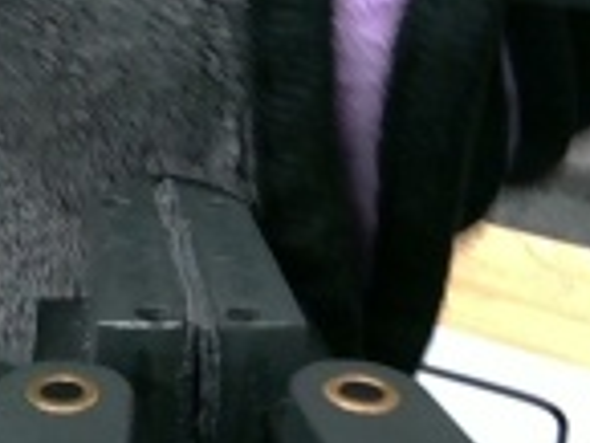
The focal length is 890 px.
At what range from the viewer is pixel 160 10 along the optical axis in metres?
0.120

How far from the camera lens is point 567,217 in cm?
141.3

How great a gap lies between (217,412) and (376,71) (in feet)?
0.188

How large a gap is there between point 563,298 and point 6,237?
36.1cm

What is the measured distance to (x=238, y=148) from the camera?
11.9 centimetres

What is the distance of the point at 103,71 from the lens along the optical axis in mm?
124

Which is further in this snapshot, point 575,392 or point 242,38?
point 575,392

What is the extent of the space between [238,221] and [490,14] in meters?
0.042

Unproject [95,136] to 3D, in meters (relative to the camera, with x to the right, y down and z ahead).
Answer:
(-0.029, -0.013, 0.128)

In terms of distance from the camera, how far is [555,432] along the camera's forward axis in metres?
0.377

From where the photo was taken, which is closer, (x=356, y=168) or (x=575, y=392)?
(x=356, y=168)

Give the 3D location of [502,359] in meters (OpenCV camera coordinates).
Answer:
(0.084, 0.058, 0.405)

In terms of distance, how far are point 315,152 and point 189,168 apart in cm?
1.8

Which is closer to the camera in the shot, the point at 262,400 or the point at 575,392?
the point at 262,400

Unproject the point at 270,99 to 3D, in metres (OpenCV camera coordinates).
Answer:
(-0.004, -0.016, 0.119)

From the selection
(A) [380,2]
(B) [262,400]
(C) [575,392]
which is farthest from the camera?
(C) [575,392]

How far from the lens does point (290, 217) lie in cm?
12.0

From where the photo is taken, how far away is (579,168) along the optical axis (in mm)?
1499

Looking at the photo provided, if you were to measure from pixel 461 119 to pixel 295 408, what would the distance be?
0.060m

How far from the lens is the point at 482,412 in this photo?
1.252 feet

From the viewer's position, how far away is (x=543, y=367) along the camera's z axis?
404mm

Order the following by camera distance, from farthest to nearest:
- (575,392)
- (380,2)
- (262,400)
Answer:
(575,392)
(380,2)
(262,400)

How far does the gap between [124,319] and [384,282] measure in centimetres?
5.9
